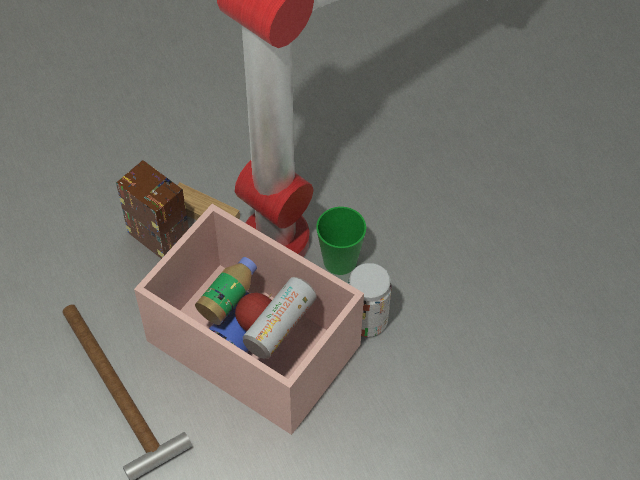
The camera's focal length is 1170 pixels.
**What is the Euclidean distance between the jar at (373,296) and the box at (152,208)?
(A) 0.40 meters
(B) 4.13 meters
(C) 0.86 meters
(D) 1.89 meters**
A

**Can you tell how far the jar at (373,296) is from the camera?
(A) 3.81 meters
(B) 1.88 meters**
B

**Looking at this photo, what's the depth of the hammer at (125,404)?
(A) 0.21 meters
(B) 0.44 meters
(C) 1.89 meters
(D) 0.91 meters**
C

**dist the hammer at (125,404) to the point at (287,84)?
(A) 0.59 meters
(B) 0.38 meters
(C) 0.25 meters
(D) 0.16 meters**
A

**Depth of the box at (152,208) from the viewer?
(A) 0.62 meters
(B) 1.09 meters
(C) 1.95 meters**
C

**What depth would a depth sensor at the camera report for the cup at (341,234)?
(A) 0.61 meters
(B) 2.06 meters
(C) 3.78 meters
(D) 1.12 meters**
B

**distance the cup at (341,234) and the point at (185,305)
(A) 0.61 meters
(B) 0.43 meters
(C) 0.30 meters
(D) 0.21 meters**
C

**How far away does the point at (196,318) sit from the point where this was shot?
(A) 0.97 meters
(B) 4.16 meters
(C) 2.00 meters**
C

